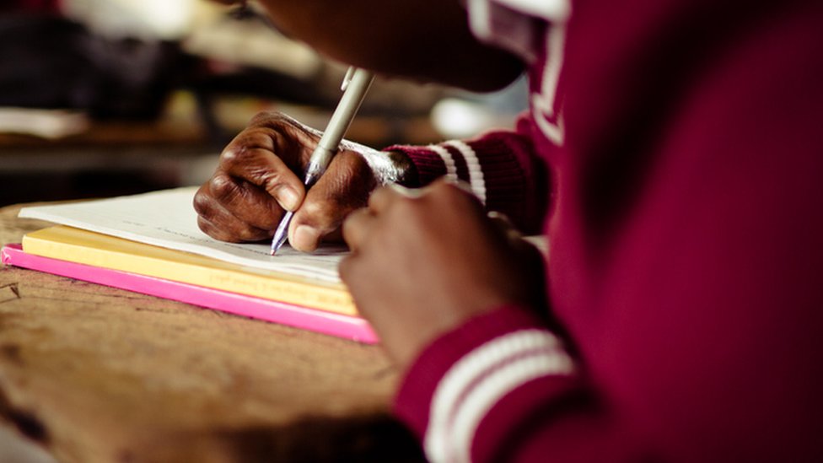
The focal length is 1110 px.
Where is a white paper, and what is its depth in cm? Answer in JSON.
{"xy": [183, 230], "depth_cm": 62.7}
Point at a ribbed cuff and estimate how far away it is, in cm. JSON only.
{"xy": [448, 357], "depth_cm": 42.3}
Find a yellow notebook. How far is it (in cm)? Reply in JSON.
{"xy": [185, 268], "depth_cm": 54.0}
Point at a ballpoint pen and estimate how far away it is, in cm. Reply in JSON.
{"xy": [330, 138], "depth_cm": 62.7}
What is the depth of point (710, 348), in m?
0.40
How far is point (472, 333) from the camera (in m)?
0.42
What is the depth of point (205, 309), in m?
0.54
